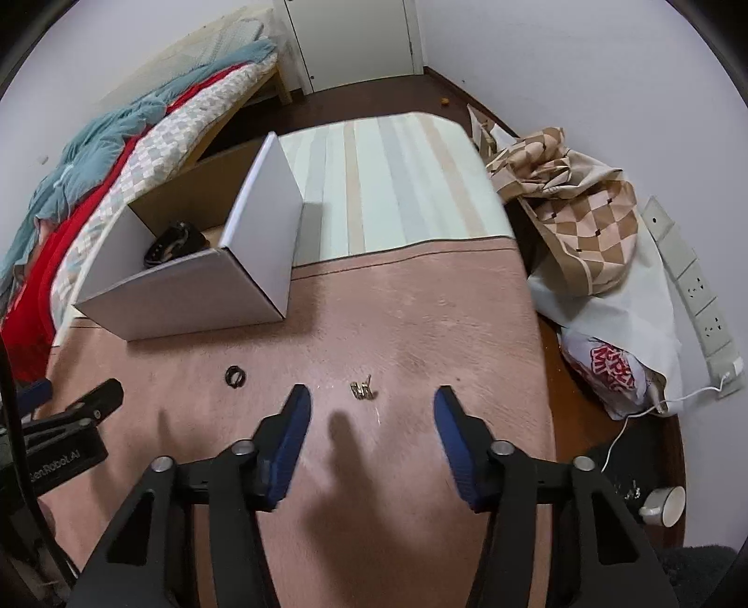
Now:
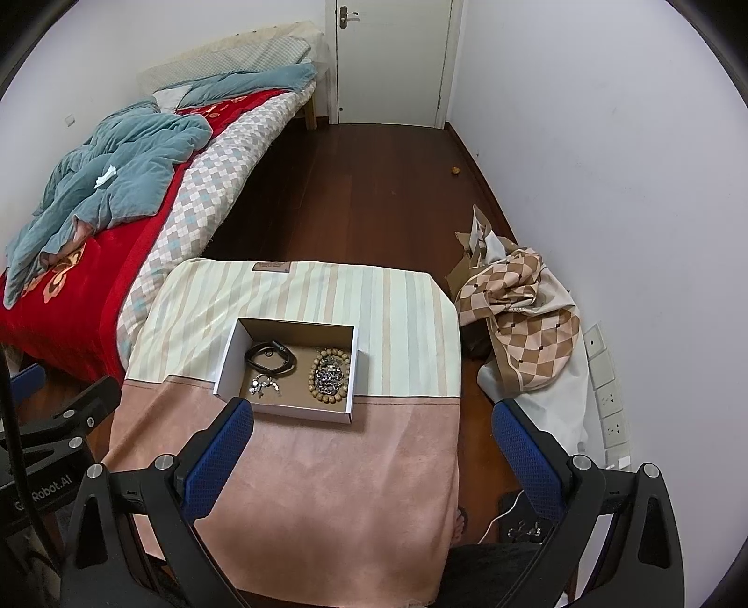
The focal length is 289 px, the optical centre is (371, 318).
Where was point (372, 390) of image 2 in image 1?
[328, 250]
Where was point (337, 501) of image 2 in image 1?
hidden
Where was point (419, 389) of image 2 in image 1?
[425, 230]
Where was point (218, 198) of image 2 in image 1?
[168, 150]
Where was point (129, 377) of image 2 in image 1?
[55, 344]
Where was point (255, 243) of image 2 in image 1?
hidden
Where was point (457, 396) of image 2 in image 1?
[508, 236]
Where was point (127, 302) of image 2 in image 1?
[63, 265]
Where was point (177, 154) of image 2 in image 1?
[128, 129]
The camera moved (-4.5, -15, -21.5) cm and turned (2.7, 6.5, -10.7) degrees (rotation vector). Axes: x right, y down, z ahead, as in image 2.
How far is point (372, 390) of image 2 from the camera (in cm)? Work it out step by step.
In image 1: (328, 250)
Lens distortion: small
With the camera's turn undone = (328, 250) rotated by (-2.7, -6.5, 10.7) degrees = (307, 253)
Shift in y = 253 - 390 = -137 px
Pixels from centre = 253 - 318 = -65 px
Depth = (focal length * move down - pixels from centre * move ahead) / shift = (289 * (-15) - (-65) * (-21.5)) / (-137) = (-4335 - 1397.5) / (-137) = -5732.5 / (-137) = 41.8 cm
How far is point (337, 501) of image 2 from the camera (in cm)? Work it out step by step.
In image 1: hidden, so can't triangulate
Depth by eye ~ 32.4 cm
